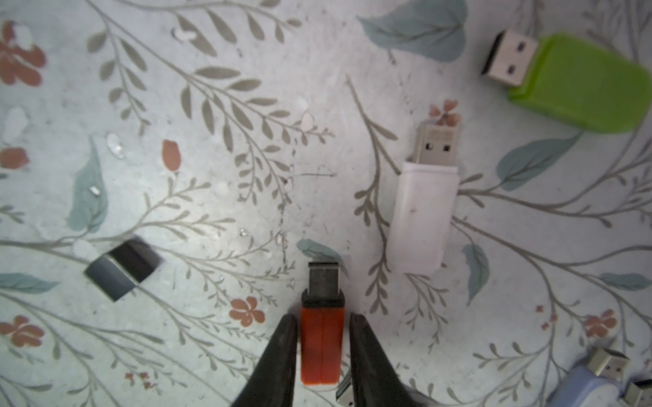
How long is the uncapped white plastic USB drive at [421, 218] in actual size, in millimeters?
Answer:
Roughly 49 millimeters
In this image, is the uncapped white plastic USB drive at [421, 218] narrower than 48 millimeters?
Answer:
Yes
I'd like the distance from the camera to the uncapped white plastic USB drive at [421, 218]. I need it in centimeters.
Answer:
Roughly 7.9 centimeters
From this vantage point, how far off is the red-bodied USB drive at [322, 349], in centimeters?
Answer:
Roughly 9.3 centimeters
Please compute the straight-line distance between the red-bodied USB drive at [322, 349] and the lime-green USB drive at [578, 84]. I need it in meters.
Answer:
Roughly 0.124 meters
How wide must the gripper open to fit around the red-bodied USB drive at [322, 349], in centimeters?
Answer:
Roughly 1.7 centimeters
